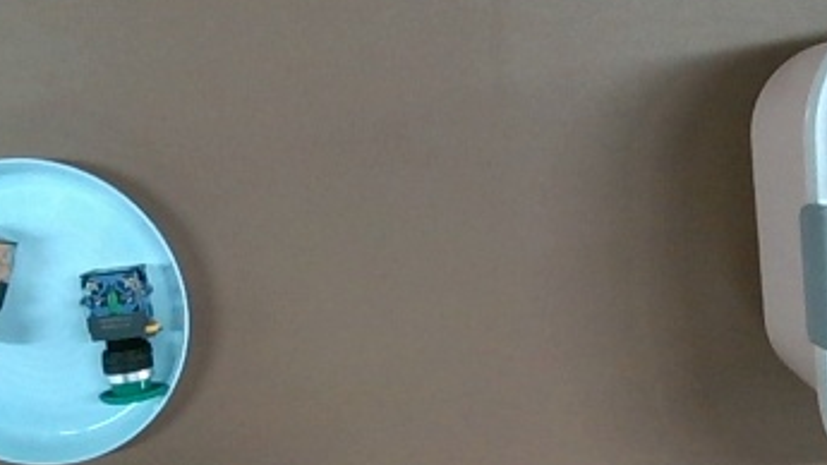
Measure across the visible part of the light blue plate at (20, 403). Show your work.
Actual size ≈ 18.3 cm
Edge pixels: (32, 159), (32, 463)
Size in pixels = 463 − 159 = 304 px
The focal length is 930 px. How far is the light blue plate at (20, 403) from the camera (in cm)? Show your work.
Depth = focal length × actual size / size in pixels = 930 × 18.3 / 304 = 56.0 cm
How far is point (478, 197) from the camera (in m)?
0.54
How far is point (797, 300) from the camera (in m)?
0.42
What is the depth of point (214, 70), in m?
0.52
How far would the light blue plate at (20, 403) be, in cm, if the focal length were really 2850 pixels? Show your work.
Depth = focal length × actual size / size in pixels = 2850 × 18.3 / 304 = 171.6 cm
